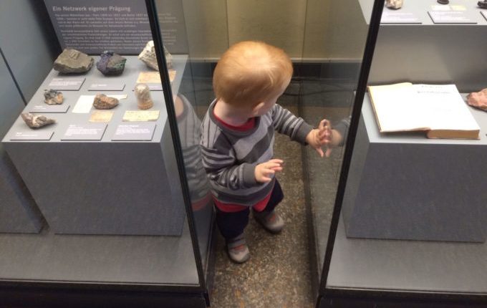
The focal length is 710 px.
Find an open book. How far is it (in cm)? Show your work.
Location: (422, 111)
Edge pixels: (371, 99), (477, 124)
Apparent span = √((477 - 371)² + (124 - 99)²) = 109 px
Physical span ≈ 33.5 cm
Depth = focal length × physical span / apparent span = 710 × 33.5 / 109 = 218.2 cm
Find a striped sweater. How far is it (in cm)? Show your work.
Location: (244, 153)
Edge pixels: (210, 183), (290, 112)
Apparent span = √((290 - 210)² + (183 - 112)²) = 107 px
Physical span ≈ 30.5 cm
Depth = focal length × physical span / apparent span = 710 × 30.5 / 107 = 202.4 cm
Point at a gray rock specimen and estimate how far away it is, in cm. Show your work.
Location: (73, 62)
Edge pixels: (54, 62), (94, 61)
Apparent span = √((94 - 54)² + (62 - 61)²) = 40 px
Physical span ≈ 13.4 cm
Depth = focal length × physical span / apparent span = 710 × 13.4 / 40 = 237.8 cm
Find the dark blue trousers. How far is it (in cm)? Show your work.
Location: (241, 217)
Edge pixels: (220, 230), (282, 193)
Apparent span = √((282 - 220)² + (230 - 193)²) = 72 px
Physical span ≈ 24.0 cm
Depth = focal length × physical span / apparent span = 710 × 24.0 / 72 = 236.7 cm
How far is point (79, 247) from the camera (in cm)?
243.0
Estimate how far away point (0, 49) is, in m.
2.256
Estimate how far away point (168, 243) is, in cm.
242.0
